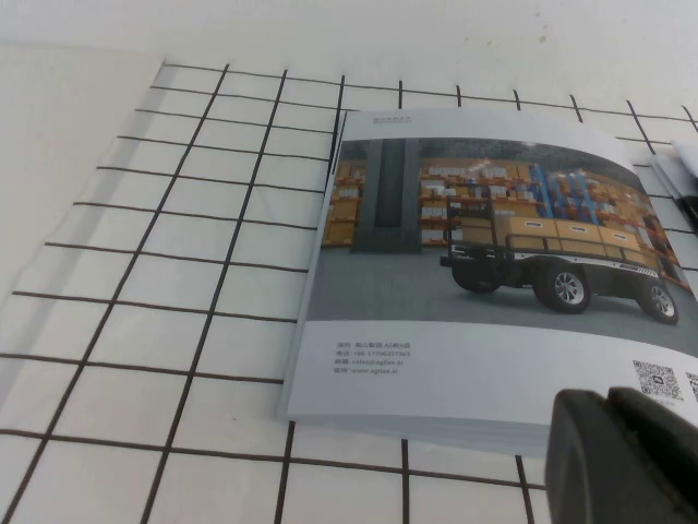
[request] Please give distance of the spot at column 593, row 336 from the vehicle sheet located at column 491, row 274. No need to be exact.
[reply] About 6 cm, straight-line.
[request] Checking: how far is the vehicle sheet located at column 491, row 274 from my camera right now? No need to be exact.
[reply] The vehicle sheet located at column 491, row 274 sits about 34 cm away.
[request] Which is closest to the camera between the spot at column 328, row 239 and the spot at column 50, row 68?
[reply] The spot at column 328, row 239, I think.
